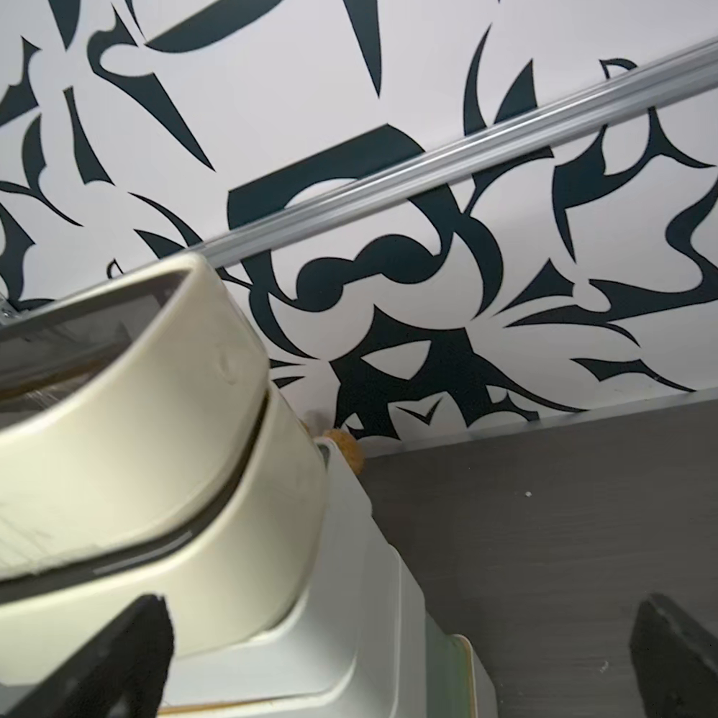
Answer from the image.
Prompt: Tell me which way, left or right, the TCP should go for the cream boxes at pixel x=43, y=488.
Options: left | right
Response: left

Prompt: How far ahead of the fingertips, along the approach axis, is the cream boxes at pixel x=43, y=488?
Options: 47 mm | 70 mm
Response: 70 mm

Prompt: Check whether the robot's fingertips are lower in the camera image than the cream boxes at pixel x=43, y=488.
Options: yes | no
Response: yes

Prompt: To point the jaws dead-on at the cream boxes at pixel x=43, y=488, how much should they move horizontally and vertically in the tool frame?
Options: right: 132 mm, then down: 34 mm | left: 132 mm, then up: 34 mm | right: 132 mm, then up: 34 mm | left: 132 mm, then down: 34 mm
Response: left: 132 mm, then down: 34 mm

